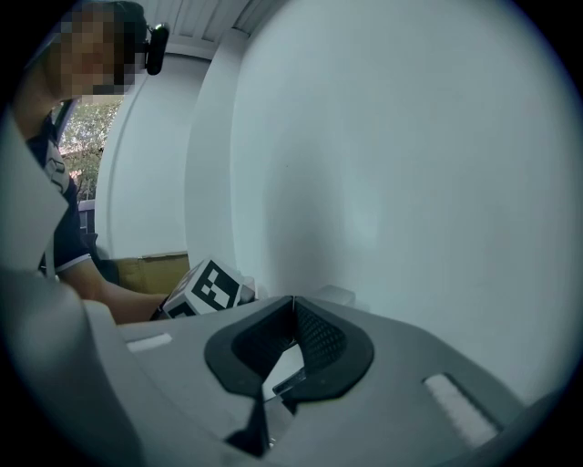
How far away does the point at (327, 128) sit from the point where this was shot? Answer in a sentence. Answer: The camera sees the point at (327, 128) at a depth of 19.5cm.
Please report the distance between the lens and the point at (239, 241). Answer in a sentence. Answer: The estimated depth of the point at (239, 241) from the camera is 52.1cm.
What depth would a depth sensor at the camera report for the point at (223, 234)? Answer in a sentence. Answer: In camera coordinates, the point at (223, 234) has a depth of 54.7cm.
